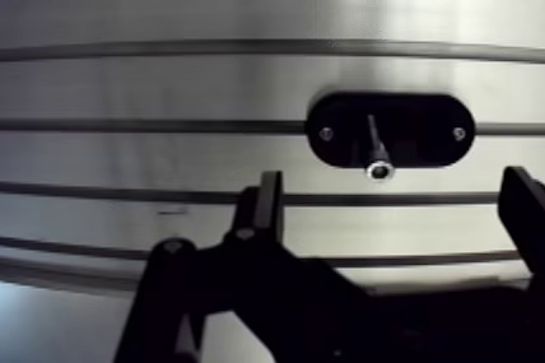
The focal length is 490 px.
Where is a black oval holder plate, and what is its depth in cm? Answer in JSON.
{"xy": [425, 122], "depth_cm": 28.5}
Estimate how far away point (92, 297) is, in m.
0.33
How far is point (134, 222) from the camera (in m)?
0.32
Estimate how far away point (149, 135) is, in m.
0.30
